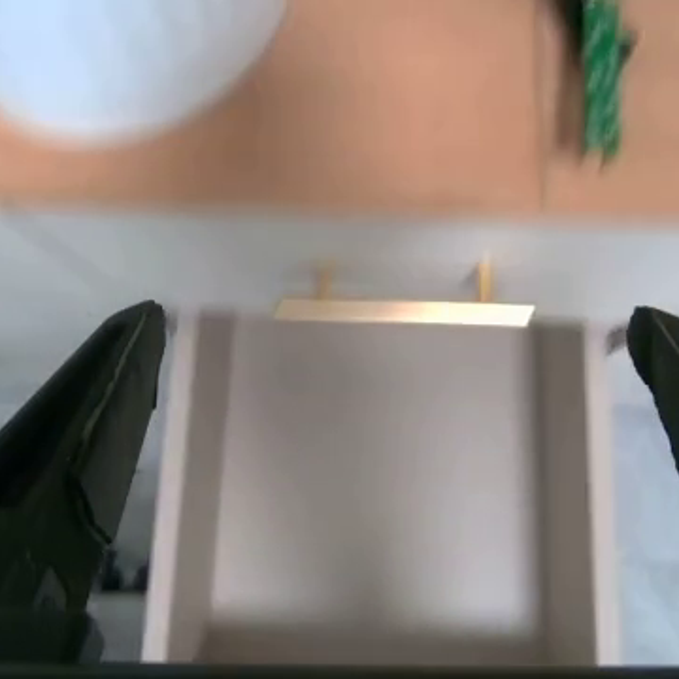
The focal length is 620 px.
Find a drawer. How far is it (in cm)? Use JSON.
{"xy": [385, 519], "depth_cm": 60.6}
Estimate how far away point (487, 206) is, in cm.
23.3
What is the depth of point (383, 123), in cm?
24.3
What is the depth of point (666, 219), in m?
0.232
